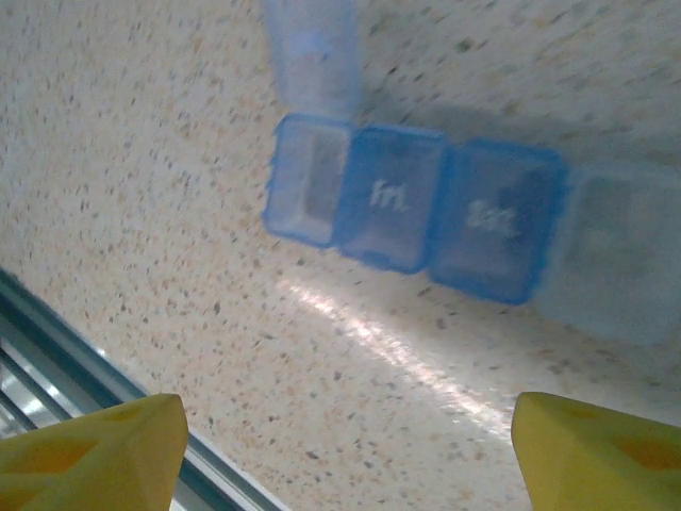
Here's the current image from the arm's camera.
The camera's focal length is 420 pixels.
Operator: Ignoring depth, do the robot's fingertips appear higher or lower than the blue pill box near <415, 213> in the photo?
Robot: lower
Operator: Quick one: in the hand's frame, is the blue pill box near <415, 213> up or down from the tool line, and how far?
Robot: up: 0.032 m
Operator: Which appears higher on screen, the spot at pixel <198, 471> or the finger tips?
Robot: the finger tips
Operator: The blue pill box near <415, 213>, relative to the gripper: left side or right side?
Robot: right
